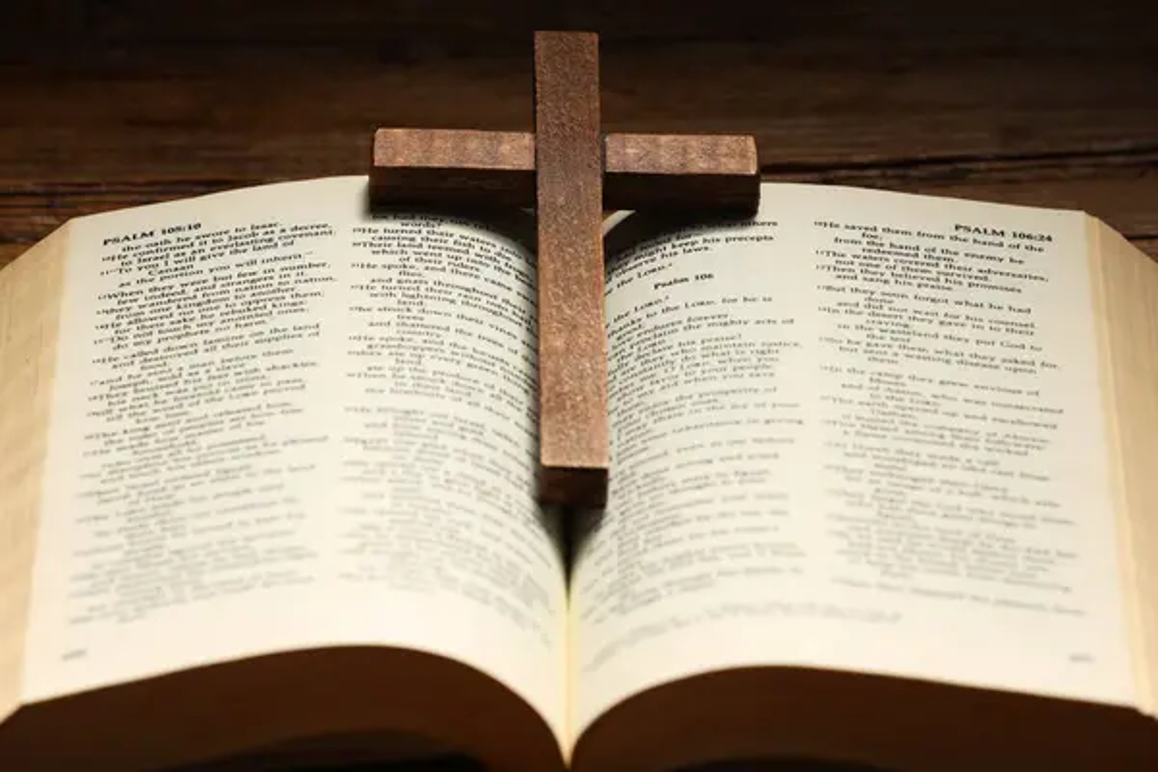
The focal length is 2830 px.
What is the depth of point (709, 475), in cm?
65.7
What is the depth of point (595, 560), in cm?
65.9
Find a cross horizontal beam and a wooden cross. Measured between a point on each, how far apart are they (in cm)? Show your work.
Cross horizontal beam: at (514, 168), depth ≈ 69.3 cm
Wooden cross: at (568, 226), depth ≈ 68.5 cm
Gap across the image ≈ 2.0 cm
Depth gap = 69.3 − 68.5 = 0.8 cm
Straight-line distance = √(gap across the image² + depth gap²) = √(2.0² + 0.8²) = 2.2 cm
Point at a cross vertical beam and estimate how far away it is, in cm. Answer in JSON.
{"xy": [570, 269], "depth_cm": 67.7}
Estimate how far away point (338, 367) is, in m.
0.666
